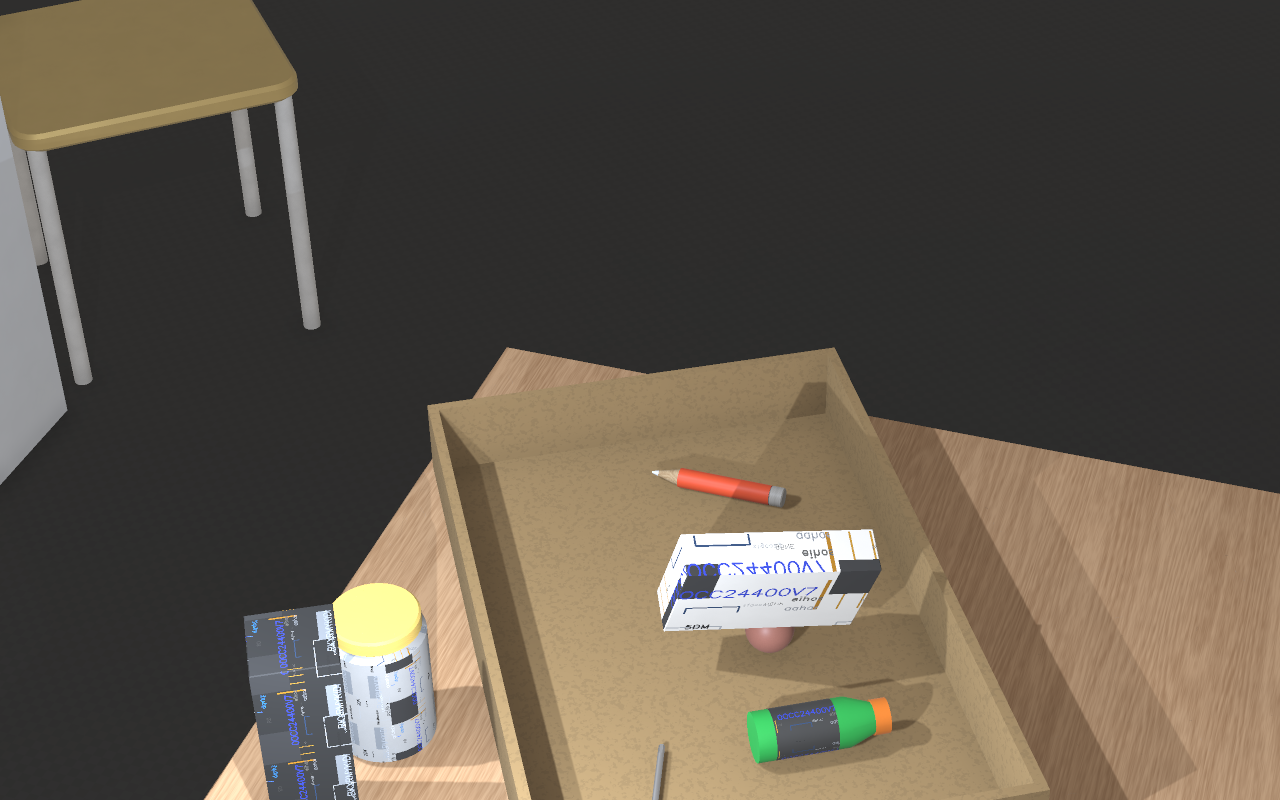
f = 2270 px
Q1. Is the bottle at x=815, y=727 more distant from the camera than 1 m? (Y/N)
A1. Y

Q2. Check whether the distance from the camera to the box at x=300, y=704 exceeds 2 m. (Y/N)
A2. N

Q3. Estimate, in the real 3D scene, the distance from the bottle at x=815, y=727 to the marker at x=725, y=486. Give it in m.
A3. 0.35 m

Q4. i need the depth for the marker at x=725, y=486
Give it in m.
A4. 2.14 m

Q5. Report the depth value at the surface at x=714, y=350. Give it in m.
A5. 3.69 m

